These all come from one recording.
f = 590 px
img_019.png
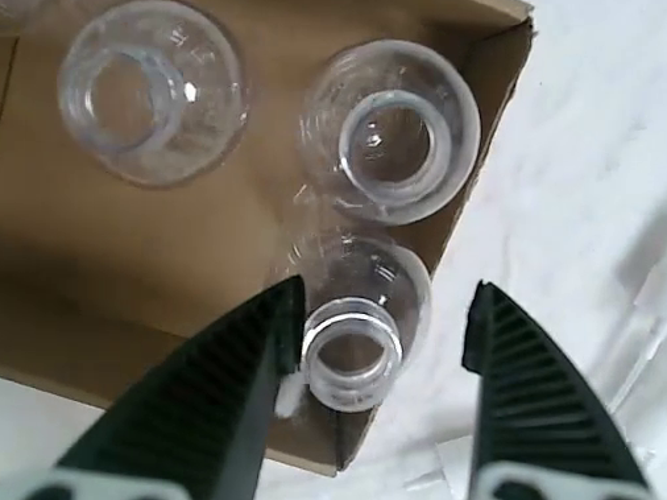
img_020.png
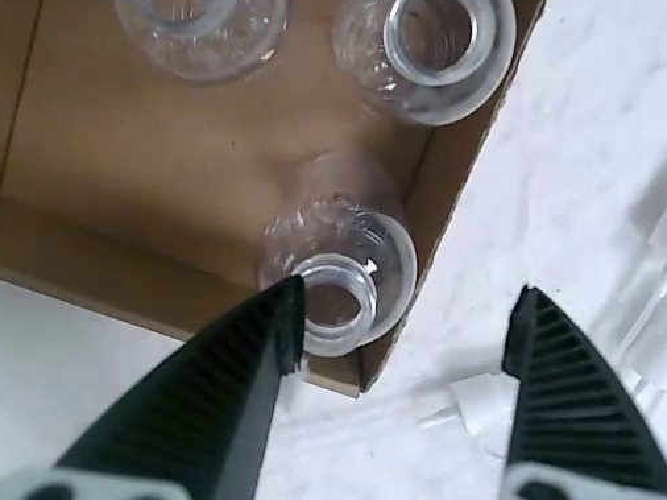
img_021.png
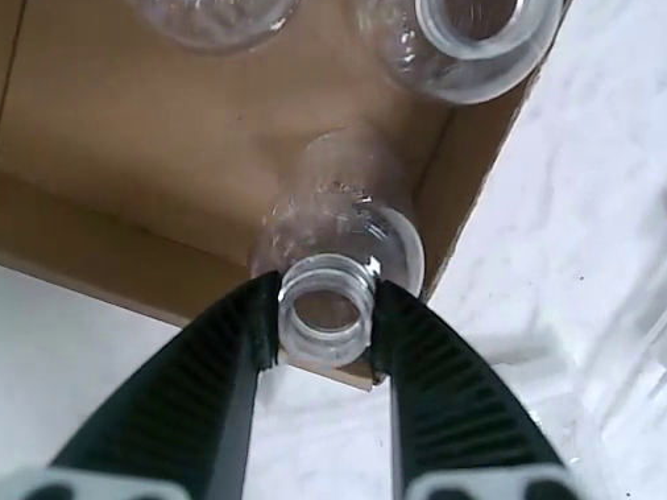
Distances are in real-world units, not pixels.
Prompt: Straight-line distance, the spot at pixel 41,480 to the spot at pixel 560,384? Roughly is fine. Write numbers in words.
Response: twenty-three centimetres

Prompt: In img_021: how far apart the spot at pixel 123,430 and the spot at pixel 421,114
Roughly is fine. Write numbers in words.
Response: seventeen centimetres

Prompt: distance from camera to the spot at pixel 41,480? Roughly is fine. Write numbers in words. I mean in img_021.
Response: eight centimetres

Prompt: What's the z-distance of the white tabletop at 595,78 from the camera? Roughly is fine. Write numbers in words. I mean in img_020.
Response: twenty-four centimetres

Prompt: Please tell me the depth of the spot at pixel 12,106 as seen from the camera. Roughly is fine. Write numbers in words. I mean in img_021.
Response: twenty-two centimetres

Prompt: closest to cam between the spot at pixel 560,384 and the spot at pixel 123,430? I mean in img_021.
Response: the spot at pixel 123,430

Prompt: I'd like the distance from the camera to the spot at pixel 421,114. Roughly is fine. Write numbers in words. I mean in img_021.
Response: twenty-two centimetres

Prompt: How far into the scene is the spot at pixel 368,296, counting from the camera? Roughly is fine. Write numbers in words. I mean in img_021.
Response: thirteen centimetres

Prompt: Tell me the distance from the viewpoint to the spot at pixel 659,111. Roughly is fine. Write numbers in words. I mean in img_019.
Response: twenty-three centimetres

